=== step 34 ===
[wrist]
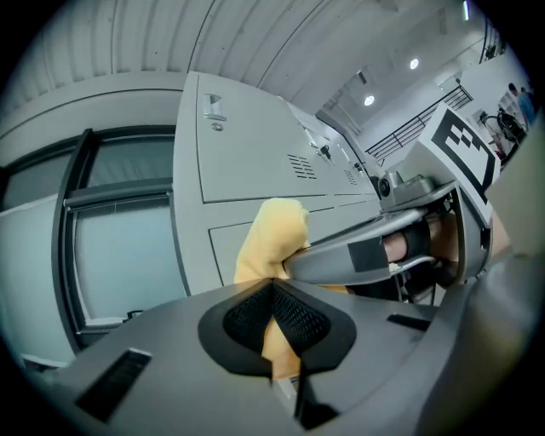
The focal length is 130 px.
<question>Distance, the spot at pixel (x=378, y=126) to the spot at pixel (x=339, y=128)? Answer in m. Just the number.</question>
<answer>2.280</answer>
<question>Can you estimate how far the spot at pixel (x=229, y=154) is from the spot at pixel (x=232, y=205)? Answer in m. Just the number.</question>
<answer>0.085</answer>
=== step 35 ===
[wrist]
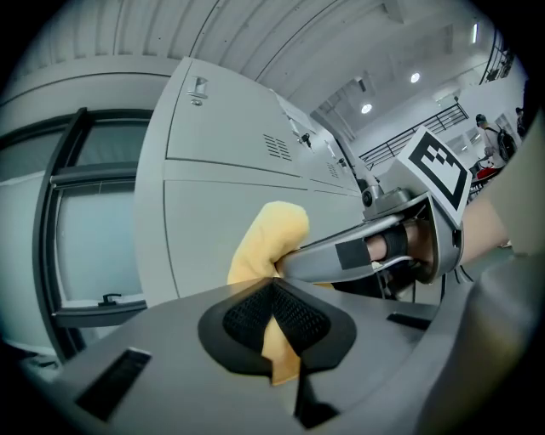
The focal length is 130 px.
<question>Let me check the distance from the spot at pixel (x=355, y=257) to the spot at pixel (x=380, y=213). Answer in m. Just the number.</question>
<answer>0.071</answer>
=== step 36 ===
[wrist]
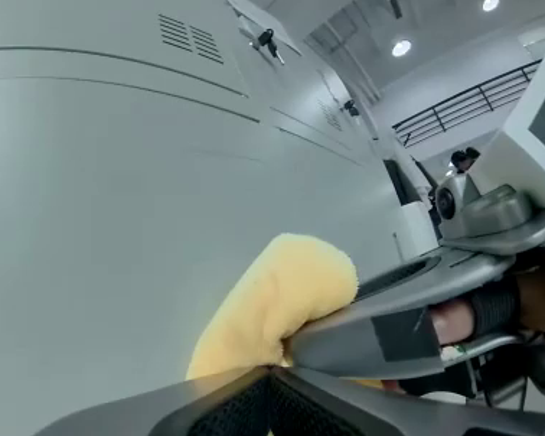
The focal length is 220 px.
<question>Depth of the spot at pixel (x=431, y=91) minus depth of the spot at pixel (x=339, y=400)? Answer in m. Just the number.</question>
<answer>5.242</answer>
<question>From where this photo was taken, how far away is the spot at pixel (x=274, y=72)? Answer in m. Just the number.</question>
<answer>0.298</answer>
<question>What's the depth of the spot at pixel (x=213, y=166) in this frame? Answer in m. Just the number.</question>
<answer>0.142</answer>
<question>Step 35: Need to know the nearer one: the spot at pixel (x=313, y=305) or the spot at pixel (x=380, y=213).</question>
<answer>spot at pixel (x=313, y=305)</answer>
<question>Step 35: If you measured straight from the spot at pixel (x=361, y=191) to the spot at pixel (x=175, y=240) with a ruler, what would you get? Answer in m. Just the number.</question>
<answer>1.625</answer>
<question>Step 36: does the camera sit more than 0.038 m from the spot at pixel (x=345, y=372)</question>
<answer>Yes</answer>
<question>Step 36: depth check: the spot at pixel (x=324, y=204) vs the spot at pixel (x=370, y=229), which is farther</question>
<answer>spot at pixel (x=370, y=229)</answer>
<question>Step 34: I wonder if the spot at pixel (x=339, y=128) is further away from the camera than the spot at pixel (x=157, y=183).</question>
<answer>Yes</answer>
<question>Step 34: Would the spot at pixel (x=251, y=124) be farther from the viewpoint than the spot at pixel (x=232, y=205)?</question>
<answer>Yes</answer>
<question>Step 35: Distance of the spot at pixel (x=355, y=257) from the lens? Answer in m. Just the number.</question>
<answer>0.076</answer>
